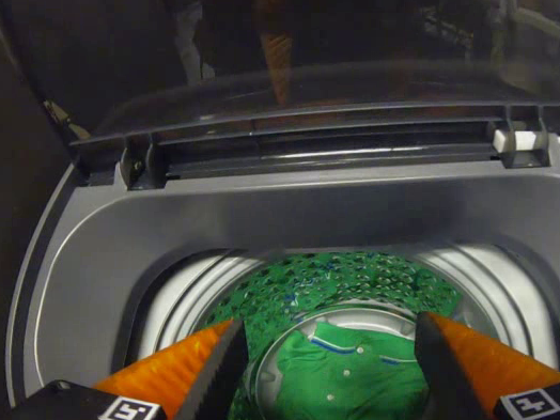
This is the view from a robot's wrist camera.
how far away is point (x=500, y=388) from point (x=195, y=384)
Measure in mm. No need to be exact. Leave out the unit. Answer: 98
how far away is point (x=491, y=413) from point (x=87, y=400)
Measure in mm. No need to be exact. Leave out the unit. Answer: 114
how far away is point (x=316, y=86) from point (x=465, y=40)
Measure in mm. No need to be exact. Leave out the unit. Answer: 95
